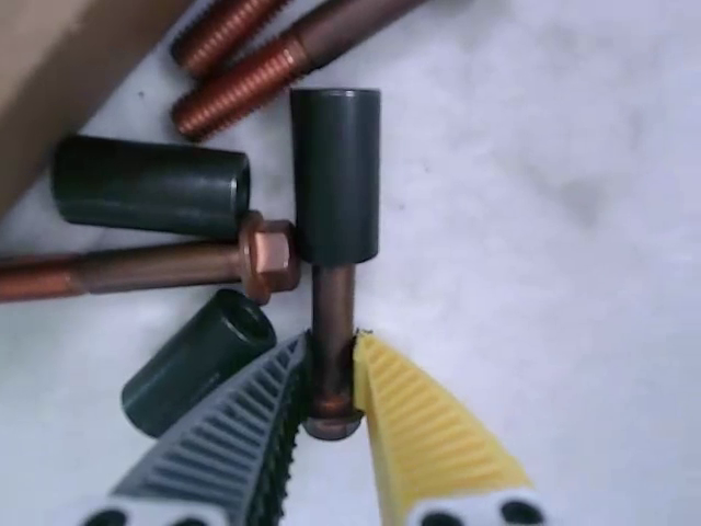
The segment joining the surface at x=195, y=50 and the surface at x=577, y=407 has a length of 0.140 metres.
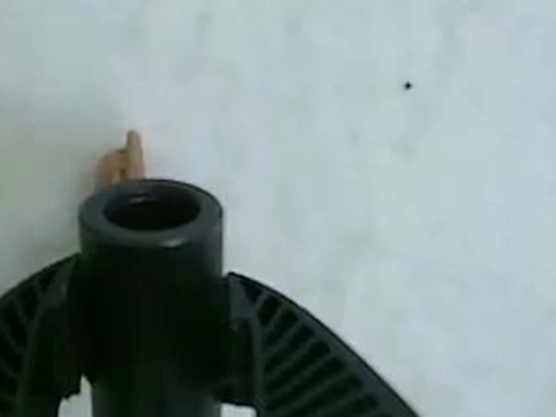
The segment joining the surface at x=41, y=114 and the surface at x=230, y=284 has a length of 0.039 metres.
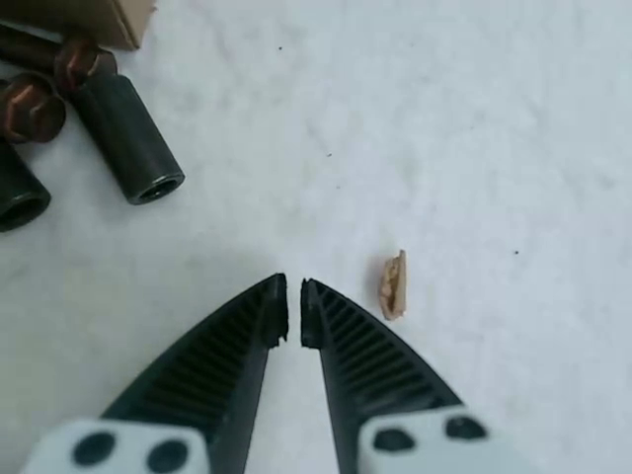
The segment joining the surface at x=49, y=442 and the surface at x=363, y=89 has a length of 0.132 metres.
